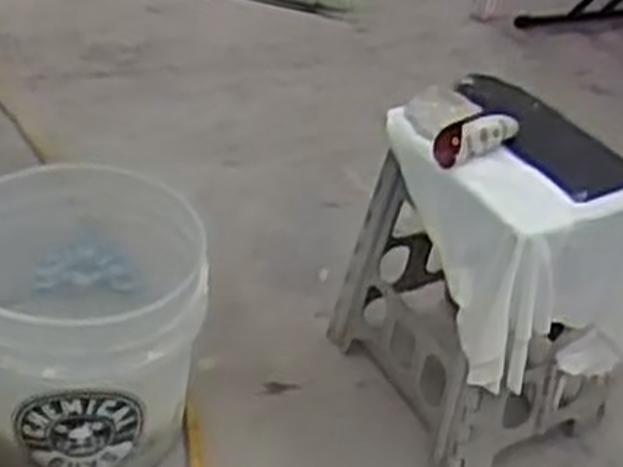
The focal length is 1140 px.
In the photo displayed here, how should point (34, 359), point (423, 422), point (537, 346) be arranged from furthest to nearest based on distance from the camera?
point (423, 422), point (537, 346), point (34, 359)

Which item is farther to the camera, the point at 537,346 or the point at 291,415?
the point at 291,415

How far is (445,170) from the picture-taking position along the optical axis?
1372 mm

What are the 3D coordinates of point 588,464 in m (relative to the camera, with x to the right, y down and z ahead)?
(0.388, 0.324, 1.580)

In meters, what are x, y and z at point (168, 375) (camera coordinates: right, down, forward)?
(-0.171, 0.171, 1.375)

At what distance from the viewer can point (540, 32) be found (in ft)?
8.829

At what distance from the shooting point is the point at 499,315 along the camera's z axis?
1324mm

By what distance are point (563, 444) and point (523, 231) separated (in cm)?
42.8

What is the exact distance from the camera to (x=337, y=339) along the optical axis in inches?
66.60

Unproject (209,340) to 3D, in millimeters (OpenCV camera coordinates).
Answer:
(-146, 154, 1640)

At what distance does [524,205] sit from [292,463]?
0.475m

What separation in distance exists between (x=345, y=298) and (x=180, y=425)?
358 millimetres

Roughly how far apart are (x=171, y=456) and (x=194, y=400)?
100 mm

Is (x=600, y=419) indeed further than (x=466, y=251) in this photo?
Yes

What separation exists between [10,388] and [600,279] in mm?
717

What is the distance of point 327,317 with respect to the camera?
1728 millimetres

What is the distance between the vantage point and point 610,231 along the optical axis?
1.348 metres

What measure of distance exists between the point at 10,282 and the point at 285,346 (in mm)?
400

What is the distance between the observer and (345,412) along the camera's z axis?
160.8 cm

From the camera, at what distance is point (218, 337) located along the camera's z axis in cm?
165.6

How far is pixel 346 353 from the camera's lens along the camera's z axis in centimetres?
167.9

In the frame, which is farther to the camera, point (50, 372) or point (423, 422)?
point (423, 422)

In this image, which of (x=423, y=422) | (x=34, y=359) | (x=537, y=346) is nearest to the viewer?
(x=34, y=359)
